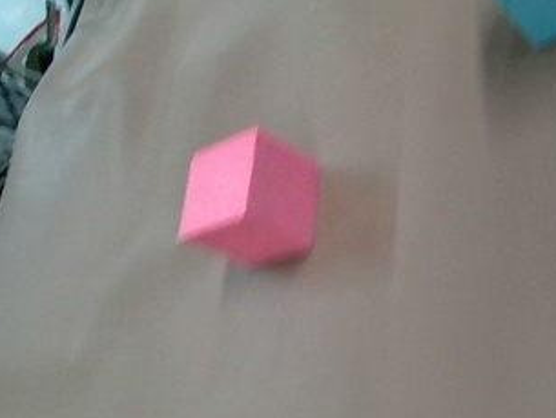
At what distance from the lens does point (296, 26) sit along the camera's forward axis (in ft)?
1.799

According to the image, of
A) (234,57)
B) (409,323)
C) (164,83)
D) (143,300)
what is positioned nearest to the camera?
(409,323)

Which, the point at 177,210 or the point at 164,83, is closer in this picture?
the point at 177,210

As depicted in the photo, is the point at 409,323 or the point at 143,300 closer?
the point at 409,323

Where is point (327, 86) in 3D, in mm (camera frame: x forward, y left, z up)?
(493, -35, 85)

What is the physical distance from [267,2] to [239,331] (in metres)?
0.279

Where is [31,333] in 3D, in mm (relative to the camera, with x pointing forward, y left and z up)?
(656, 215, -110)

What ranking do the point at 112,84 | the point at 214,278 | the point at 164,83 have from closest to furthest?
the point at 214,278 < the point at 164,83 < the point at 112,84

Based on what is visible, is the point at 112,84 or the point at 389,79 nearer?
the point at 389,79

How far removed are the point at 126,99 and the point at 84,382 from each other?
272 mm

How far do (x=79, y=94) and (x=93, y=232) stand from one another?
19.9 centimetres

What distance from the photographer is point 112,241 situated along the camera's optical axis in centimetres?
61.7

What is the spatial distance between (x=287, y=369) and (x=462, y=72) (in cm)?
20.5

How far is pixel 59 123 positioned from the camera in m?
0.790

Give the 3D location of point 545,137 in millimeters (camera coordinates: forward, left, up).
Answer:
(351, -138, 37)

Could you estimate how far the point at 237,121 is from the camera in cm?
55.5

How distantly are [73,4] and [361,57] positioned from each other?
521mm

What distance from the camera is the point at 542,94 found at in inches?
14.31

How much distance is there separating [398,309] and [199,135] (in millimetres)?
268

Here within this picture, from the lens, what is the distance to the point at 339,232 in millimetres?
431

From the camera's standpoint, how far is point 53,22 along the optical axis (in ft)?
3.007

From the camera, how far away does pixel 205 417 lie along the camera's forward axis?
0.455 meters

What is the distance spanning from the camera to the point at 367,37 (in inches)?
19.09
